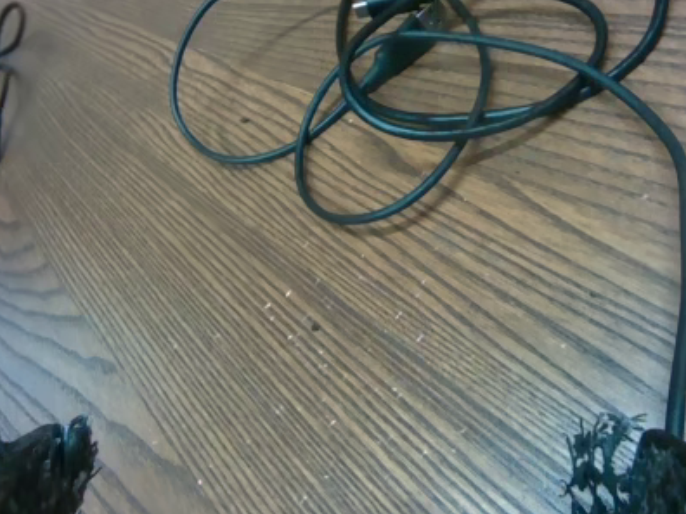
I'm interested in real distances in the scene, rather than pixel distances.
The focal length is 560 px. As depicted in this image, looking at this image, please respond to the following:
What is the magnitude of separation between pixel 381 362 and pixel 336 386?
19 mm

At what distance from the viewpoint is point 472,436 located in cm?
17.3

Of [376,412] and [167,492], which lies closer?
[376,412]

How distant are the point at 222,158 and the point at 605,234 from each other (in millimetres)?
195

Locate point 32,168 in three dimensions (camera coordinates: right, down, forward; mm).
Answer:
(-226, -64, 414)

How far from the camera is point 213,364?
24.1cm

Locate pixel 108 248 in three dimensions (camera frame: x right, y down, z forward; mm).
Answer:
(-131, -5, 319)

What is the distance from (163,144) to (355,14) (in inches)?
5.34

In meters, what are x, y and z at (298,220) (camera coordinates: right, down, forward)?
(-0.019, -0.016, 0.253)

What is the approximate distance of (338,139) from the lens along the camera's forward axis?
10.37 inches

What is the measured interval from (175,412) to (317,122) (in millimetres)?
149

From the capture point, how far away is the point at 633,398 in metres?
0.155

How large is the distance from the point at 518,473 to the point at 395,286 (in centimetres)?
7.8

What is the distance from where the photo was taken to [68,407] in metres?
0.277

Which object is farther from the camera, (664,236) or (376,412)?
(376,412)

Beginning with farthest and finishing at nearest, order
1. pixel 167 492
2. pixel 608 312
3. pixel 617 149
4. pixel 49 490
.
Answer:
pixel 167 492
pixel 617 149
pixel 608 312
pixel 49 490

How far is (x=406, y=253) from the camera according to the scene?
216mm

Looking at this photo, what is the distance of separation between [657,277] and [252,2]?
0.303m

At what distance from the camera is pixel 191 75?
359 millimetres

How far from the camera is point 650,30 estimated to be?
20.0 cm

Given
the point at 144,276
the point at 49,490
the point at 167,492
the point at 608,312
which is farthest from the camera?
the point at 144,276

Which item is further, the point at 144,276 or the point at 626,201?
the point at 144,276

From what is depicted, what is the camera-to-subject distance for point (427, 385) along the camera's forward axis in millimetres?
188
